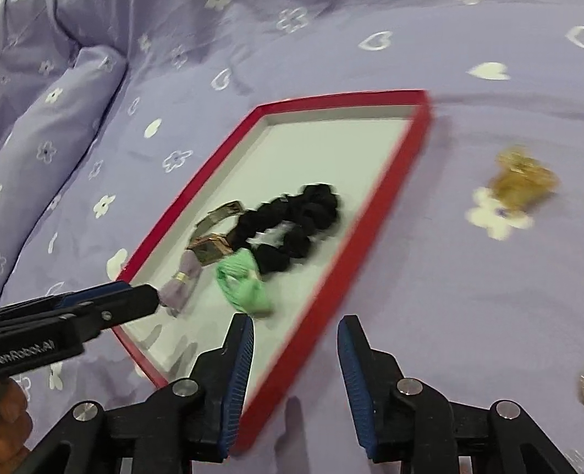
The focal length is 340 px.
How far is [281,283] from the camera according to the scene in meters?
0.233

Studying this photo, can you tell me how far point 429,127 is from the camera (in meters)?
0.251

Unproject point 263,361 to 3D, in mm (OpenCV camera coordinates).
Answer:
(-18, 77, 200)

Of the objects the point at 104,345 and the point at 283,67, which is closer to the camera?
the point at 104,345

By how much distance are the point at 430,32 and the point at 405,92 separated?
126 mm

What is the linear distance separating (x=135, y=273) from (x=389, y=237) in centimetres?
24.2

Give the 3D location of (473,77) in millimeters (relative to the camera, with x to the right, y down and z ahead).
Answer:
(164, -144, 250)

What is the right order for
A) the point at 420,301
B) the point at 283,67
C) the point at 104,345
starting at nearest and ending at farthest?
1. the point at 420,301
2. the point at 104,345
3. the point at 283,67

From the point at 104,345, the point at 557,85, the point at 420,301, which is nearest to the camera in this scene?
the point at 420,301

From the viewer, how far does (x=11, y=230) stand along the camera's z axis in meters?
0.502

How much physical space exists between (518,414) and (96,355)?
1.096ft

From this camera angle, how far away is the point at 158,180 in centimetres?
40.8

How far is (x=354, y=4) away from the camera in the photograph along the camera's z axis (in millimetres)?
365

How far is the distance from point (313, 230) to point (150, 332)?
165mm

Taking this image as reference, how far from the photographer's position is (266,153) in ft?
1.148

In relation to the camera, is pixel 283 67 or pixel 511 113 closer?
pixel 511 113

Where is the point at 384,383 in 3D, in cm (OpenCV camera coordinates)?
(2.5, 3.9, 8.3)

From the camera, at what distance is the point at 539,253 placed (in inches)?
6.25

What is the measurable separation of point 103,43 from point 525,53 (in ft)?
2.775

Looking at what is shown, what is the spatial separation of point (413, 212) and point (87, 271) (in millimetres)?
379

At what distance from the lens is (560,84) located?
0.200 meters

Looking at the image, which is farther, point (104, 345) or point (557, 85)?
point (104, 345)

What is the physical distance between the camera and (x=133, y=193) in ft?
1.389
